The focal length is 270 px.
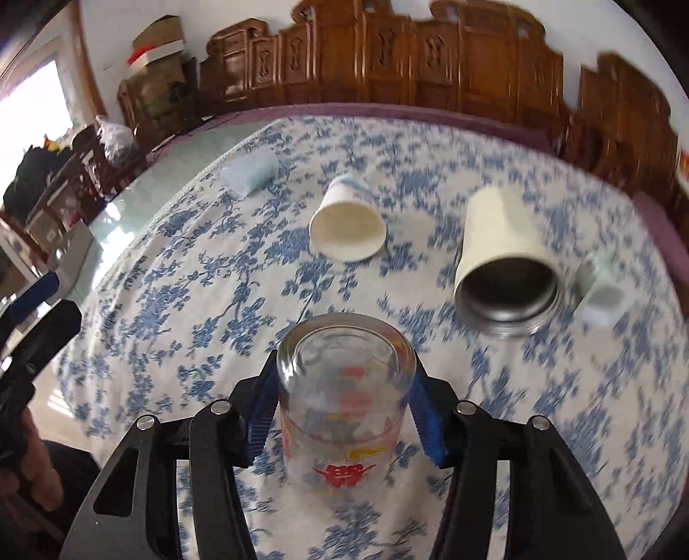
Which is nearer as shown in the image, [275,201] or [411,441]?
[411,441]

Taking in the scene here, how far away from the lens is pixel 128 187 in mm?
559

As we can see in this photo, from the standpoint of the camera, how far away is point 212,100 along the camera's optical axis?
129.7 cm

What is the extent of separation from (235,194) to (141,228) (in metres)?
0.215

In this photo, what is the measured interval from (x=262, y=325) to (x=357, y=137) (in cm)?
42.5

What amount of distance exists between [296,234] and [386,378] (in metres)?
0.244

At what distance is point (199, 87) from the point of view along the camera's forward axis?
125.6 centimetres

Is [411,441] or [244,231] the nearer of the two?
[411,441]

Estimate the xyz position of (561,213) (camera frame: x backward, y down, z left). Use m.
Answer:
(-0.297, -0.120, -0.340)

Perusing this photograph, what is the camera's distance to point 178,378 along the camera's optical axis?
20.5 centimetres

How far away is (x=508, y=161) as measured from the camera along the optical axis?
0.393 meters

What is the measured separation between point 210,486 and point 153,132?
73.97 inches

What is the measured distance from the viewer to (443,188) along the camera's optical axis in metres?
0.340

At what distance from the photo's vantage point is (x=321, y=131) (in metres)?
0.513

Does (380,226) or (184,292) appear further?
(184,292)

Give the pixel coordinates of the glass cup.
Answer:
(344,400)

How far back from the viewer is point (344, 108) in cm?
98.0

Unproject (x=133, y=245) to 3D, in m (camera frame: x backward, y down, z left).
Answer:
(-0.350, -0.077, 0.365)
